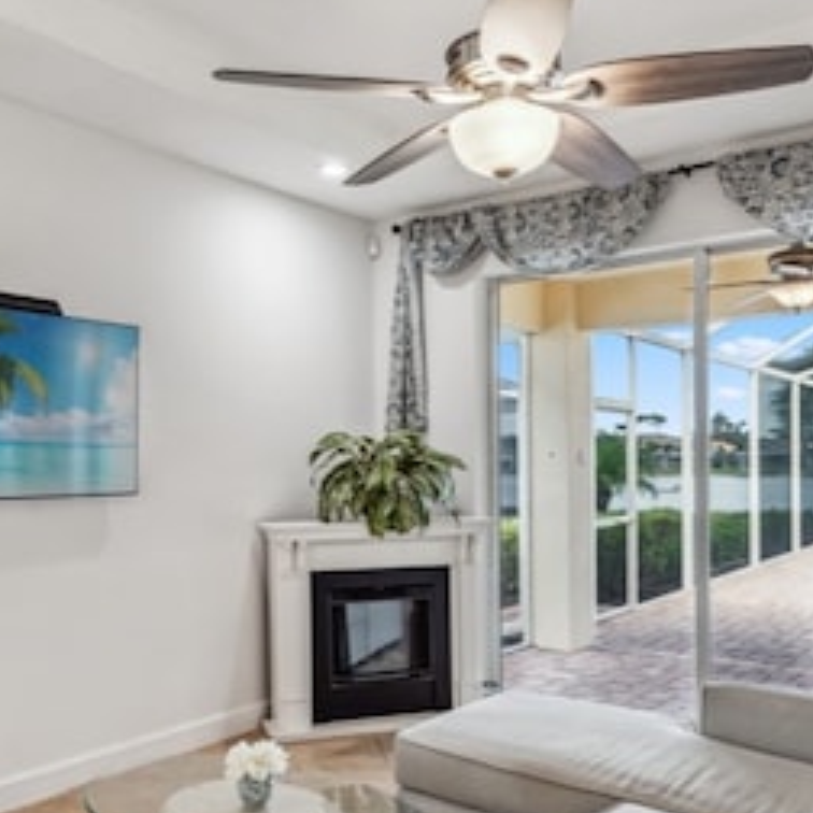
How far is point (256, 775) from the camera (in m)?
2.34
